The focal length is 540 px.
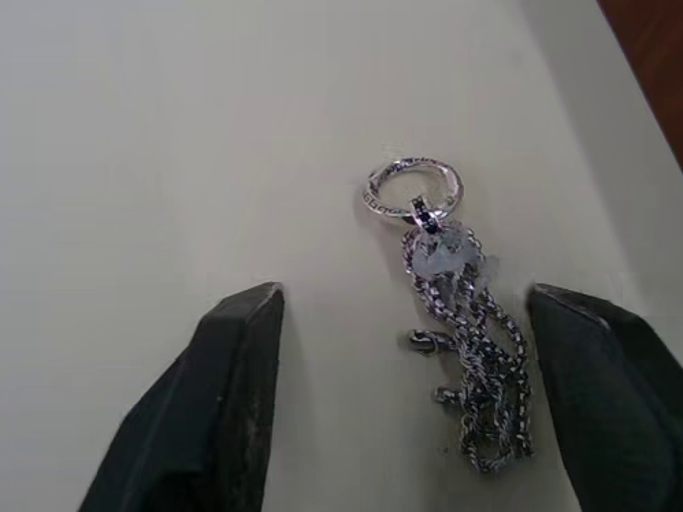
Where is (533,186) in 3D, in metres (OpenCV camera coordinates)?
(0.043, -0.016, 0.119)

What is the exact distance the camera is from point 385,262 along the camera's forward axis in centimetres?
11.2

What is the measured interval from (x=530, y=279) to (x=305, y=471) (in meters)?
0.058

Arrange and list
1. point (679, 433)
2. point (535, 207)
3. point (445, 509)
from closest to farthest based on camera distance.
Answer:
point (679, 433), point (445, 509), point (535, 207)

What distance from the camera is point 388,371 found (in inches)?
4.03

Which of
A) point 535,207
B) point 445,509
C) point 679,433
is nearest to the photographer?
point 679,433

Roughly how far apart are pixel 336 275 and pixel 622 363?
2.31 inches

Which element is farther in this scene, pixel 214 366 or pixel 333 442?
pixel 333 442

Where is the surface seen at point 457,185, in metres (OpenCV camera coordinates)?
(0.025, -0.015, 0.115)

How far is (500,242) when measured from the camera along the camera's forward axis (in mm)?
113

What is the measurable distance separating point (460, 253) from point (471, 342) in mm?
17

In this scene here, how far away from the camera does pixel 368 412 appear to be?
99 mm

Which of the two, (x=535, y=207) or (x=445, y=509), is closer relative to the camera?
(x=445, y=509)

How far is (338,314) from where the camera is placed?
107 millimetres

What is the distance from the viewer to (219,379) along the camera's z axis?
0.064 metres

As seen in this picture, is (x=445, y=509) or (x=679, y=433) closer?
(x=679, y=433)

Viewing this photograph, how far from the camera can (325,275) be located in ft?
0.363

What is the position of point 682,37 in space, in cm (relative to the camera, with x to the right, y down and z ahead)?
(7.4, -4.7, 11.2)

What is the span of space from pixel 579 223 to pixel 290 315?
6.5 centimetres

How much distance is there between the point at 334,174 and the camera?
120 millimetres

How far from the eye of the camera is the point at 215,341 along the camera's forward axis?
0.230 ft

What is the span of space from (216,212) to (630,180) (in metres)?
0.093
